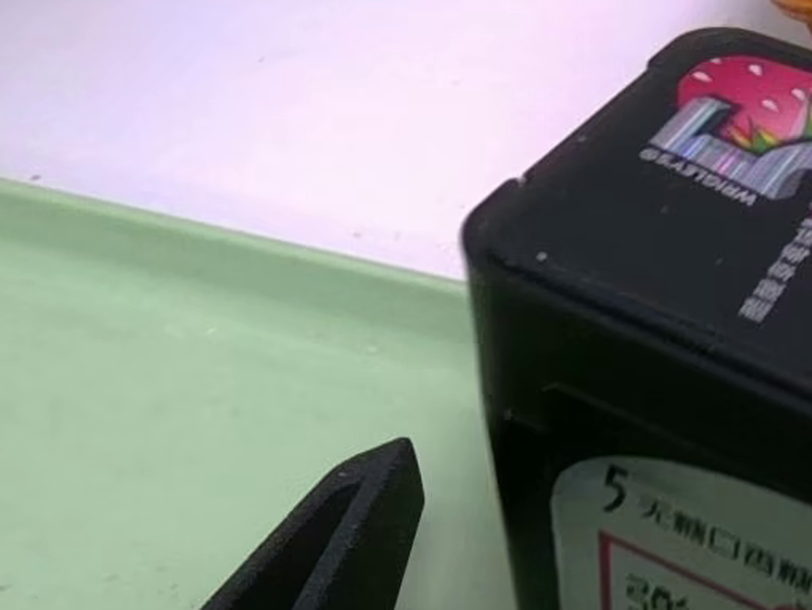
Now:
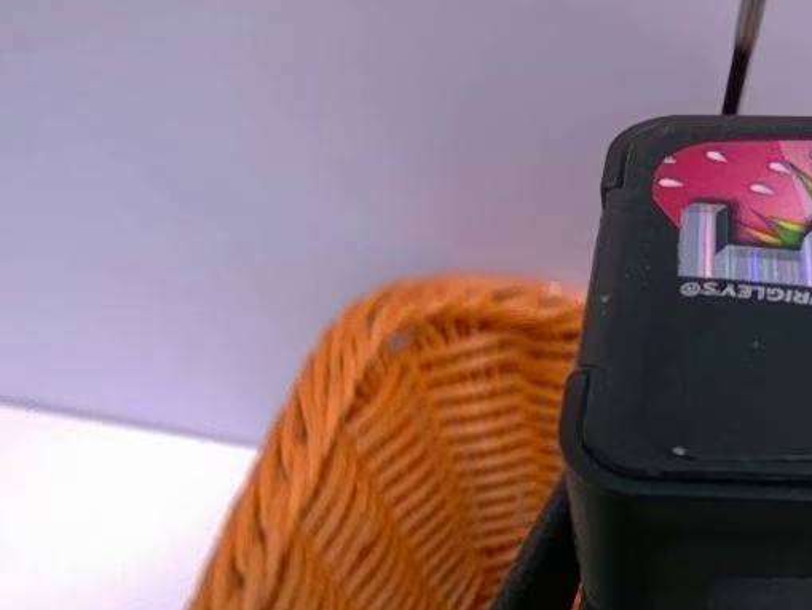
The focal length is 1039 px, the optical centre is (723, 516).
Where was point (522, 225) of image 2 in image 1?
out of view
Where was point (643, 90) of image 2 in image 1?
out of view
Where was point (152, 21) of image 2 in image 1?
out of view
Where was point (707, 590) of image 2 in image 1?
on the gripper
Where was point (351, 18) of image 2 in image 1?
out of view
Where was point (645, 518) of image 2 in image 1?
on the gripper
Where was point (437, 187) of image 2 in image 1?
out of view
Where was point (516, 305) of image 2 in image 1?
out of view
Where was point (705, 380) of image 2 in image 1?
on the gripper
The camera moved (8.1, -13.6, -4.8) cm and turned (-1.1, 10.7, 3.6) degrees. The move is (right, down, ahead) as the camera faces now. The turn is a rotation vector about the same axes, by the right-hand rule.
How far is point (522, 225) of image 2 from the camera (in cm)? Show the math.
Match in image 1: out of view, so can't triangulate
Depth by eye ≈ 24.9 cm
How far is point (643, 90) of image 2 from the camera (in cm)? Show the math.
Match in image 1: out of view, so can't triangulate
Depth by eye ≈ 21.9 cm
